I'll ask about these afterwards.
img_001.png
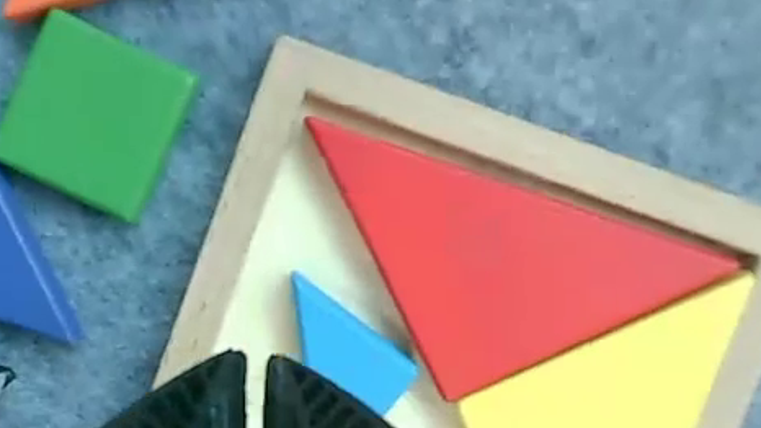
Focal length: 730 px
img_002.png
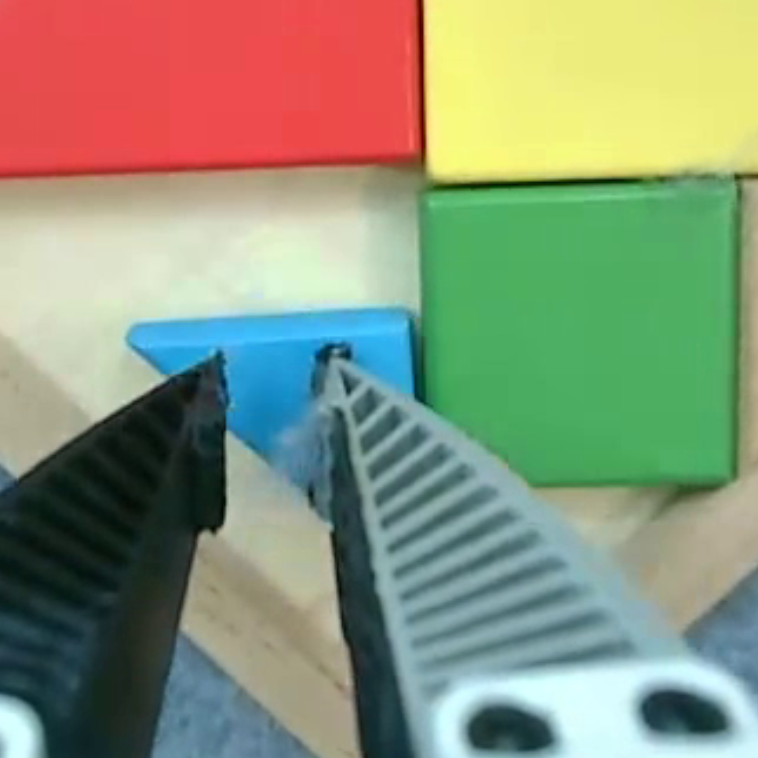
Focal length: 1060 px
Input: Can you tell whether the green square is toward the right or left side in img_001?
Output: left
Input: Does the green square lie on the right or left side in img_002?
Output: right
